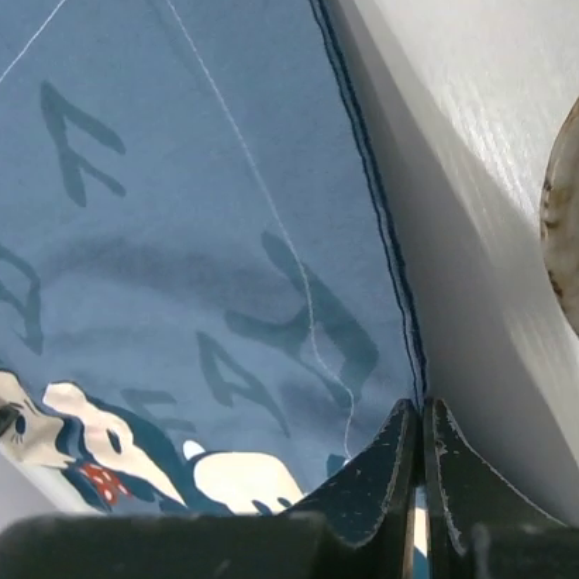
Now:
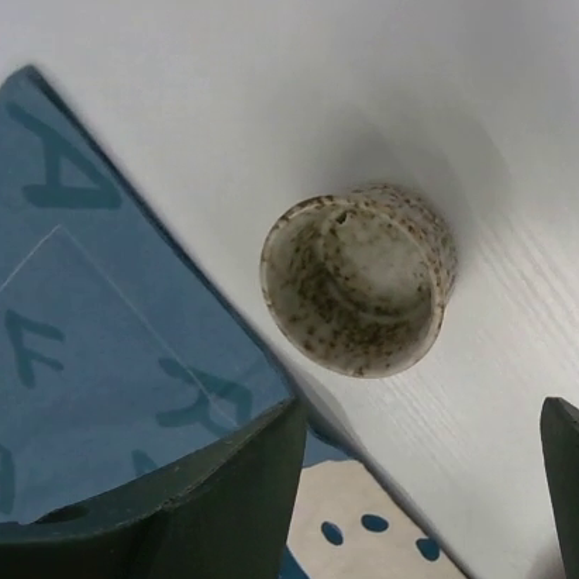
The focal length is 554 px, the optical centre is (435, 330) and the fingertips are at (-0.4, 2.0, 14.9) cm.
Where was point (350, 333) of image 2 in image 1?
out of view
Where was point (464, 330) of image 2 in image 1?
out of view
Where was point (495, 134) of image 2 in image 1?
out of view
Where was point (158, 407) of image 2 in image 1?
[234, 303]
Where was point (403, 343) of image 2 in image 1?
out of view
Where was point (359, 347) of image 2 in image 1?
out of view
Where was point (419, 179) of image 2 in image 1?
out of view
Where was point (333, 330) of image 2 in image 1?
out of view
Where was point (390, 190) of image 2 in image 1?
out of view
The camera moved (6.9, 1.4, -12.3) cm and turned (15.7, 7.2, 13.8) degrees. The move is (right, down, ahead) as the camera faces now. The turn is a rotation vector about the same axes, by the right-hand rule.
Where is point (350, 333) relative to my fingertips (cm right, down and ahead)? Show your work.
In image 1: out of view, so can't triangulate
Depth by eye ~ 23.2 cm
Right of the camera = (x - centre x) * depth / focal length = (350 - 435) * 23.2 / 554 = -3.6 cm
Down from the camera = (y - centre y) * depth / focal length = (333 - 330) * 23.2 / 554 = 0.1 cm
From the fingertips = (right, down, depth) - fingertips = (-3.6, 0.1, 23.2) - (-0.4, 2.0, 14.9) = (-3.2, -1.9, 8.3) cm
Between the fingers? no
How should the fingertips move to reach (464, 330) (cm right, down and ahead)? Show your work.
In image 1: out of view, so can't triangulate
Depth by eye ~ 23.9 cm
Right of the camera = (x - centre x) * depth / focal length = (464 - 435) * 23.9 / 554 = 1.3 cm
Down from the camera = (y - centre y) * depth / focal length = (330 - 330) * 23.9 / 554 = 0.0 cm
From the fingertips = (right, down, depth) - fingertips = (1.3, 0.0, 23.9) - (-0.4, 2.0, 14.9) = (1.7, -2.0, 9.0) cm
Between the fingers? no
